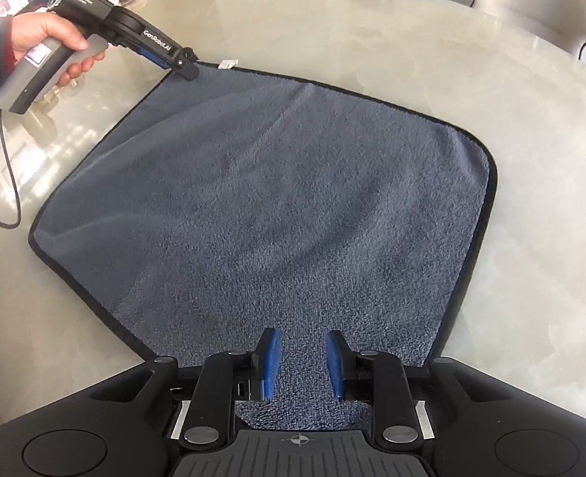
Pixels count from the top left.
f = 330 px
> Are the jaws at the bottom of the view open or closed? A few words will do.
They are open
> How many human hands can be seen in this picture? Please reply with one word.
One
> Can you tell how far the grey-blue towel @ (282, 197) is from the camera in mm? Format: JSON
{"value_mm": 240}
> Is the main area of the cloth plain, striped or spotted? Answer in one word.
Plain
